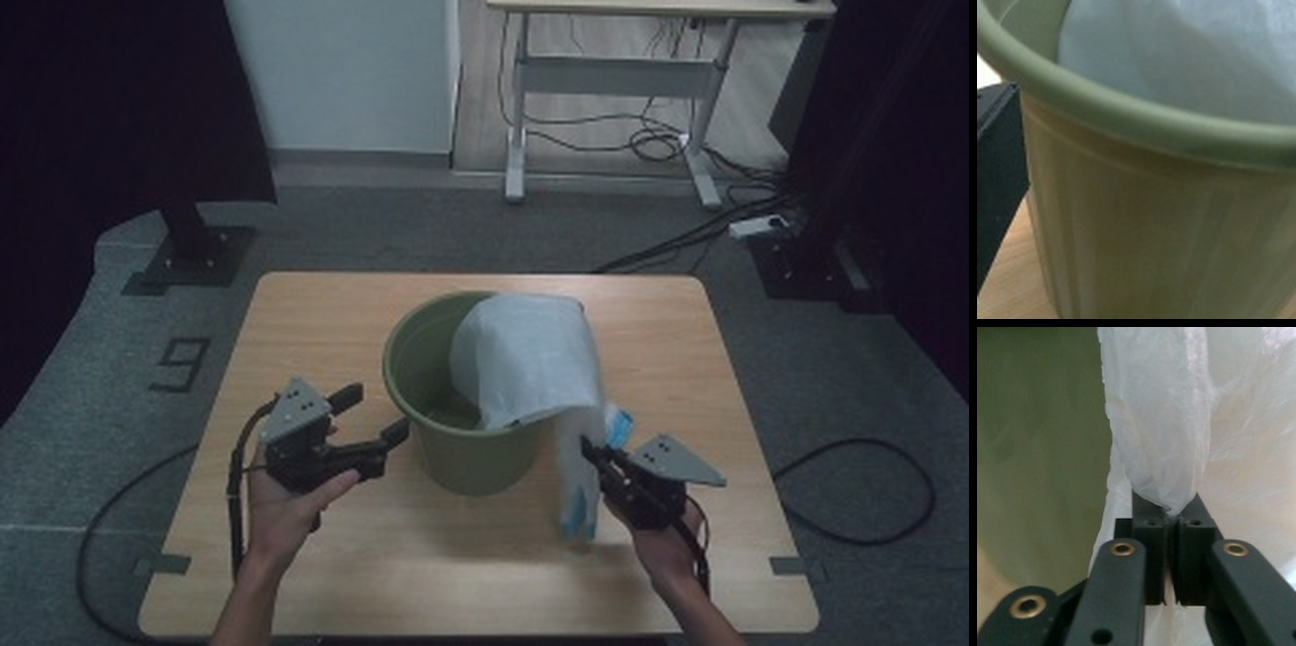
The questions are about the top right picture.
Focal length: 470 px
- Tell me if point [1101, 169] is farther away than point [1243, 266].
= No.
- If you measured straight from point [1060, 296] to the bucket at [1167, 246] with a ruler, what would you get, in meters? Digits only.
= 0.114
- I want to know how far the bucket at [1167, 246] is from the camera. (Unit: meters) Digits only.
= 0.178
